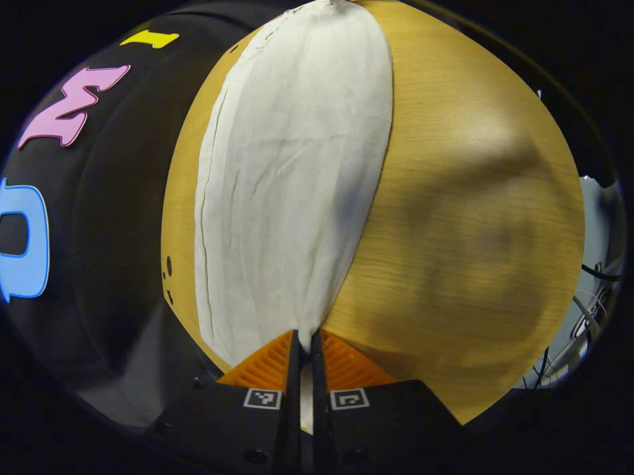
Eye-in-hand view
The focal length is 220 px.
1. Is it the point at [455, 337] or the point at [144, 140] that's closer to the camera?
point at [455, 337]
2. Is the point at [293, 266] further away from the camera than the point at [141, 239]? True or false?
false
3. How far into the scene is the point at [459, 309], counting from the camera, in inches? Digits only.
3.3
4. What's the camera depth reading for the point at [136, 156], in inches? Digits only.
14.5
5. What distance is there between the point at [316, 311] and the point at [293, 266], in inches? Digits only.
1.6
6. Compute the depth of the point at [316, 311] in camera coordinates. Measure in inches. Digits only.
5.1
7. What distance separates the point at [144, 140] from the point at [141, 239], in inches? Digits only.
12.7
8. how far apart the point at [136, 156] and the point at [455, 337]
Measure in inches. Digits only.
27.4
